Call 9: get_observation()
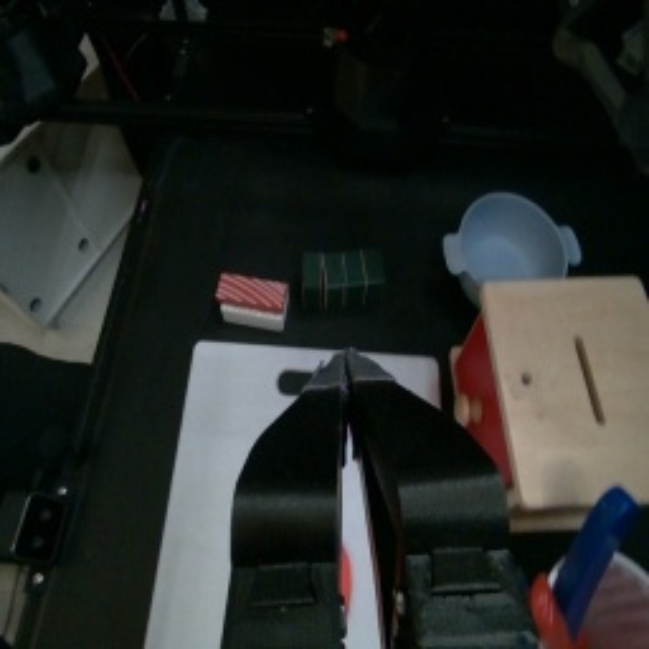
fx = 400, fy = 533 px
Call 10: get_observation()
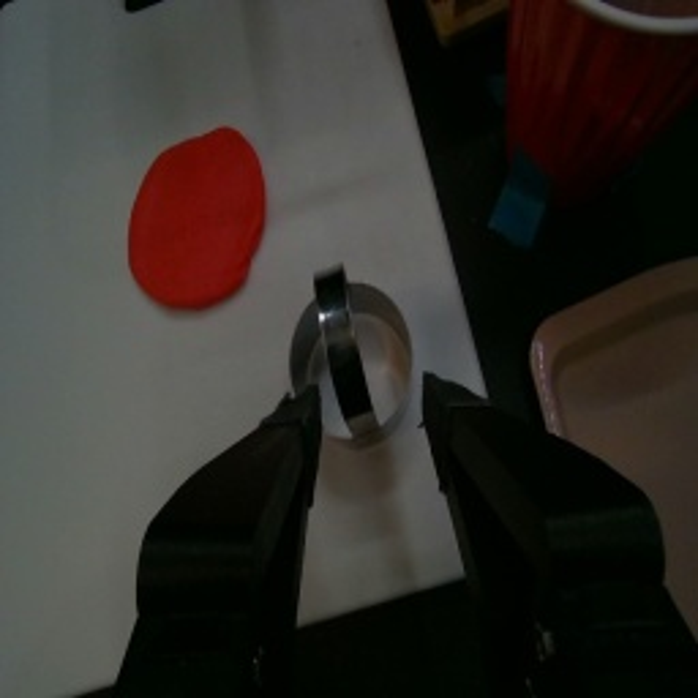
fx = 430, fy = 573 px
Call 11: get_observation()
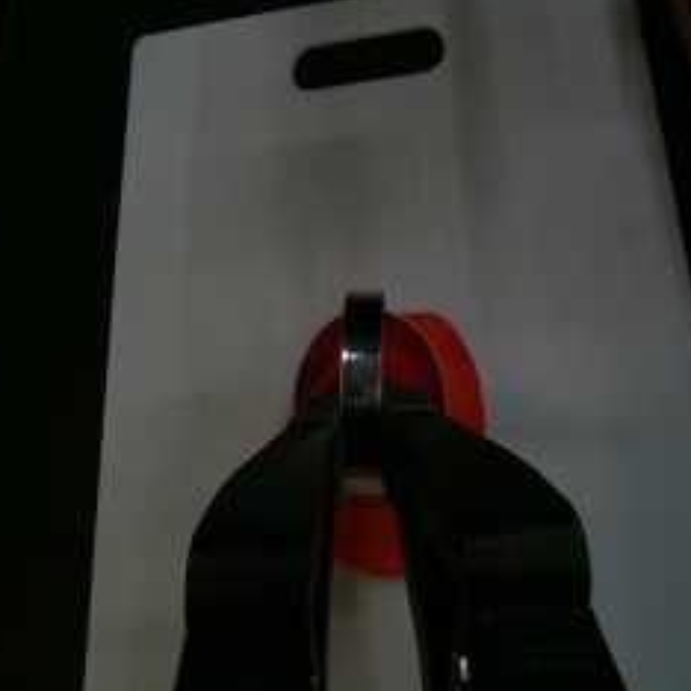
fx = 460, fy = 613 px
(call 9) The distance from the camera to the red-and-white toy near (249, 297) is 435mm.
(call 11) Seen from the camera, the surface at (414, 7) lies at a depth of 248mm.
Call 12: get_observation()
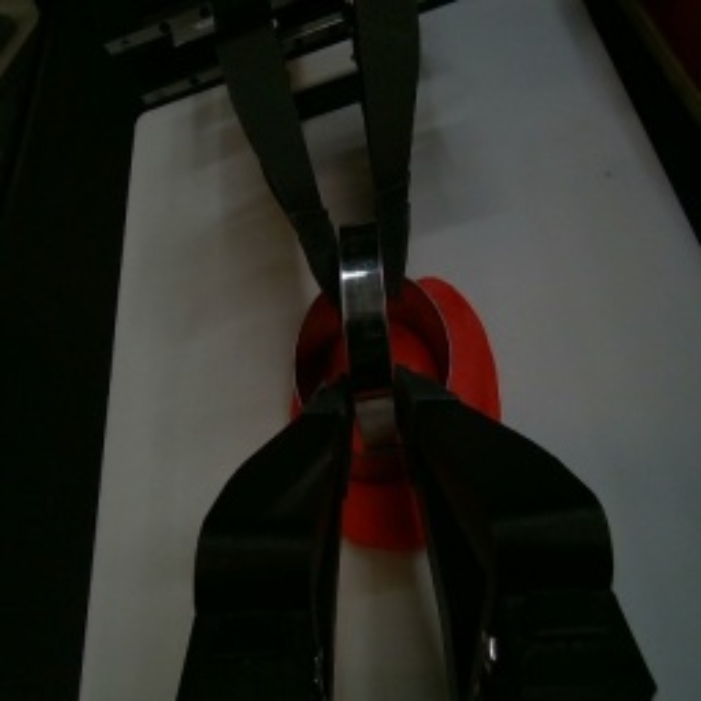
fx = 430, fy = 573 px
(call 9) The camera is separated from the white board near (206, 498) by 381mm.
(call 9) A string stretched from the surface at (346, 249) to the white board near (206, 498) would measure 263mm.
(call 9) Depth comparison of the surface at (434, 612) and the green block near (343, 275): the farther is the green block near (343, 275).
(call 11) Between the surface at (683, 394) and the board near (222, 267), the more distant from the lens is the board near (222, 267).
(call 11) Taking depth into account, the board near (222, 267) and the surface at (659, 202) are 201mm apart.
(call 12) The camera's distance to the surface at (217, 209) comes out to 225mm.
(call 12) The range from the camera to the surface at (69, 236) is 242mm.
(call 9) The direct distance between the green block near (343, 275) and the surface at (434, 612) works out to 387mm.
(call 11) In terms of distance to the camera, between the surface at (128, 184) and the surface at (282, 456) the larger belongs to the surface at (128, 184).
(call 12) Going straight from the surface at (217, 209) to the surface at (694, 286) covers 213mm.
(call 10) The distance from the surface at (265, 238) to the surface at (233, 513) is 174mm.
